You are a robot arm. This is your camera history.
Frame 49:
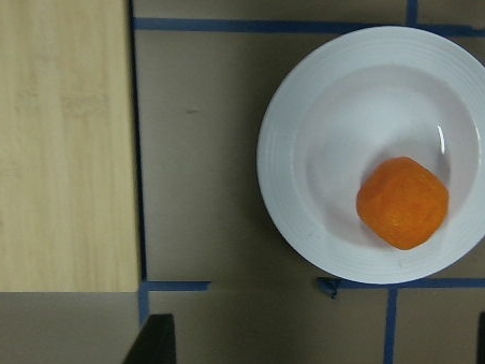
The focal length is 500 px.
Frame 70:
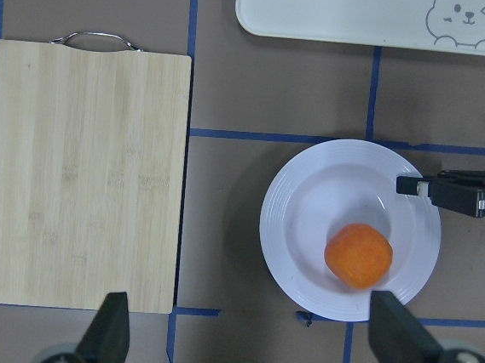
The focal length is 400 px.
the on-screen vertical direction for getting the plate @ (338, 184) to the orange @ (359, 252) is down
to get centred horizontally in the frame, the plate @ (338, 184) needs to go left.
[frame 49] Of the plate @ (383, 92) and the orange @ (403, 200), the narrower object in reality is the orange.
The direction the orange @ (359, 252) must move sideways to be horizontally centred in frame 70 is left.
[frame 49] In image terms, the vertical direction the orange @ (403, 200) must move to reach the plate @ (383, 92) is up.
